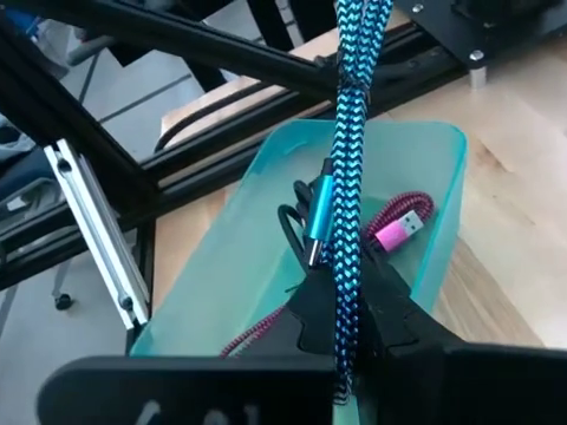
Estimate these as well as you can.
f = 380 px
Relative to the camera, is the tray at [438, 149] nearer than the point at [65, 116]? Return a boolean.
true
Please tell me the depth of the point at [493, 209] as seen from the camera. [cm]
23.2 centimetres
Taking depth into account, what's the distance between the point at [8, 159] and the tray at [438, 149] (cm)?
152.6 centimetres
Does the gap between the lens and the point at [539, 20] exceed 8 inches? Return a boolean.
true
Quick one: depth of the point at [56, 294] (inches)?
61.9 inches
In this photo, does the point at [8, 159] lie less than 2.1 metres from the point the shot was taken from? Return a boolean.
true
